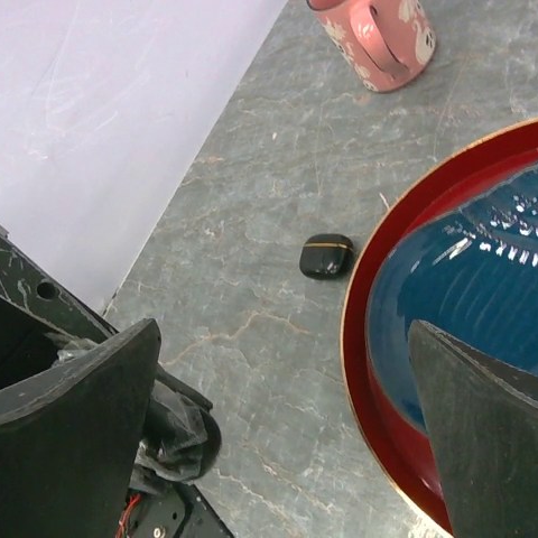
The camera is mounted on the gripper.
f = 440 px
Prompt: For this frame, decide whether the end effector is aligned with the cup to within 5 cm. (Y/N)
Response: N.

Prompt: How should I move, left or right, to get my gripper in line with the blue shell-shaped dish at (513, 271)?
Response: Right.

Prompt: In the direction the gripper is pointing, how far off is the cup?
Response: Around 33.5 cm.

